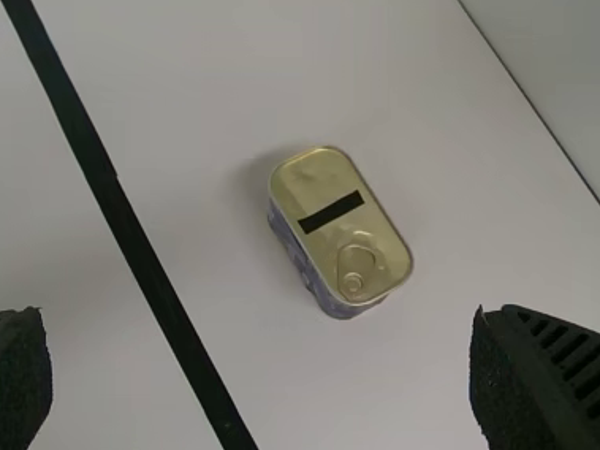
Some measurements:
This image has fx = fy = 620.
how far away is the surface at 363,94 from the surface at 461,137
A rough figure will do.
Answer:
8 cm
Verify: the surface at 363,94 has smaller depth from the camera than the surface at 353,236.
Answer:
no
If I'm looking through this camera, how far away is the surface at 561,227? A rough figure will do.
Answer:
45 cm
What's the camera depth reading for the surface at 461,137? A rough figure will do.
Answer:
47 cm
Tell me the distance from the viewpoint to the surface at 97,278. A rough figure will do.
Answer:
39 cm
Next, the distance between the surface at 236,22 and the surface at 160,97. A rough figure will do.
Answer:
9 cm
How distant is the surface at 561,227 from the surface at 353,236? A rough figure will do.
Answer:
17 cm
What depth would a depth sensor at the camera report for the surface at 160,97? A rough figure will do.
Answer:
45 cm
